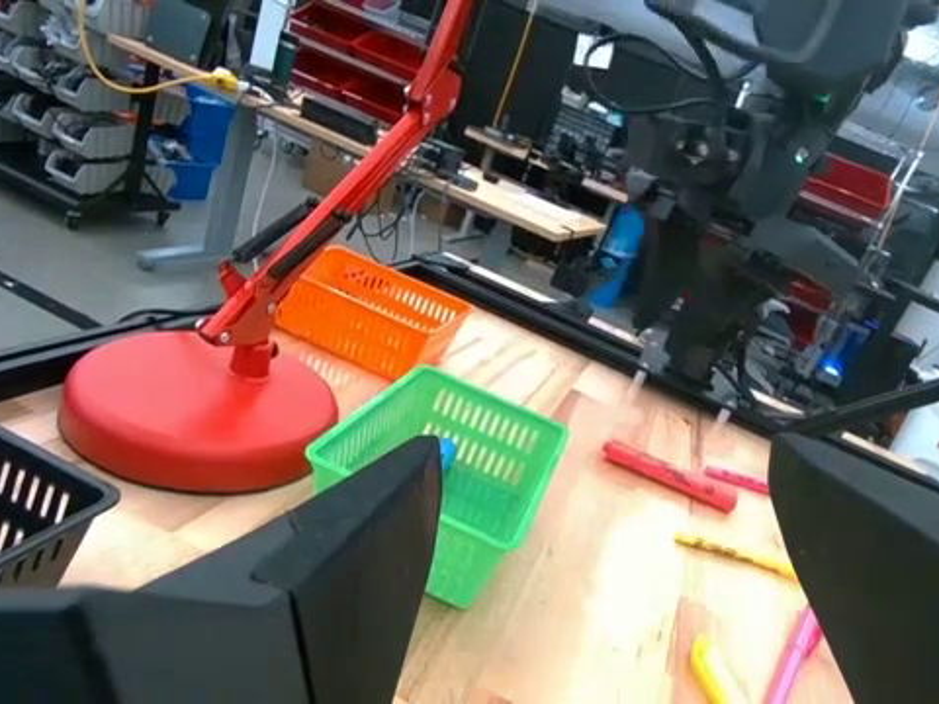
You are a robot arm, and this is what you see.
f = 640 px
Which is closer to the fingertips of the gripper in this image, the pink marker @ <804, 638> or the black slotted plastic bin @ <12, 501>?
the black slotted plastic bin
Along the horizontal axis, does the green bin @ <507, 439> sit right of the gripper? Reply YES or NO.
NO
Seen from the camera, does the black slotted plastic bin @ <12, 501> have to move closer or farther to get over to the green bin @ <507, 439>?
farther
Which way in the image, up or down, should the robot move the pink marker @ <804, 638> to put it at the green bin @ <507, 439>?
up
